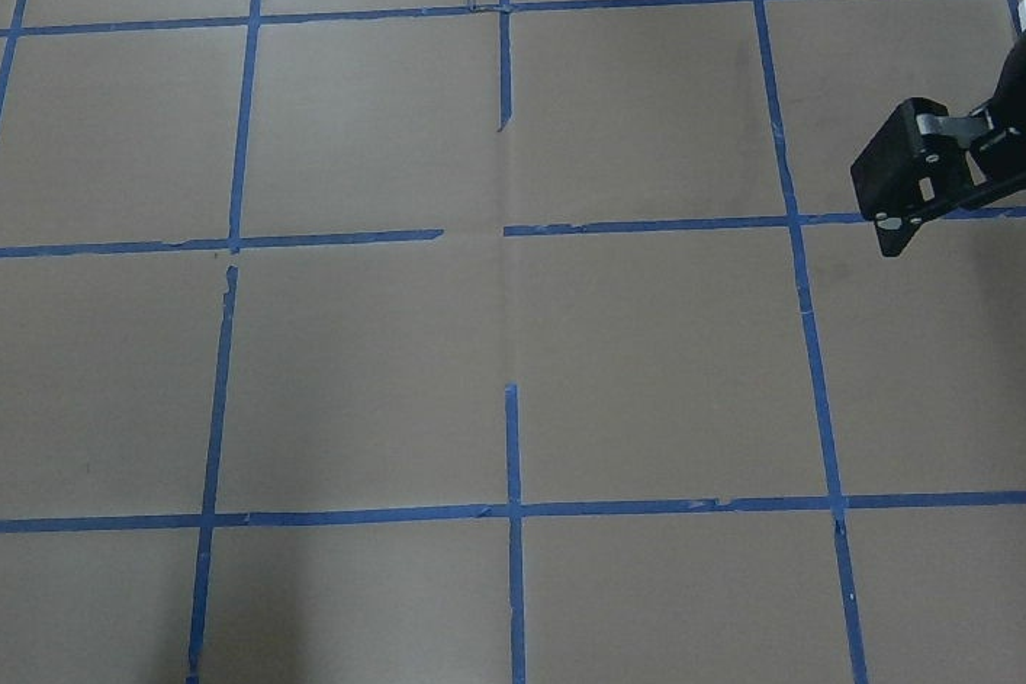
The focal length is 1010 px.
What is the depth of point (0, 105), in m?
0.970
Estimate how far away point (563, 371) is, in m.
0.831
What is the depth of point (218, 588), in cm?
77.2
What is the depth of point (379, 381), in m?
0.833
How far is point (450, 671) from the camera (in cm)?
74.0
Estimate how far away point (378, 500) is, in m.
0.792
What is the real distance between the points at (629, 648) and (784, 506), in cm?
15.9
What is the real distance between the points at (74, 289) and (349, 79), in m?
0.309
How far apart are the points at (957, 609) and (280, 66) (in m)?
0.731
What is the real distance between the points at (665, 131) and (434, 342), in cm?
28.3
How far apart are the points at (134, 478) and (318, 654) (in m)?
0.204
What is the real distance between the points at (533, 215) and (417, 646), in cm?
36.5
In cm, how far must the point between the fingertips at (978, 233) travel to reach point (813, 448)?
33.1
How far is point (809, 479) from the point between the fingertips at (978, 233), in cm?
33.4
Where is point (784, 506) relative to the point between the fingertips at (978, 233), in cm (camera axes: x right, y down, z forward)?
-1.9, 20.4, 26.6
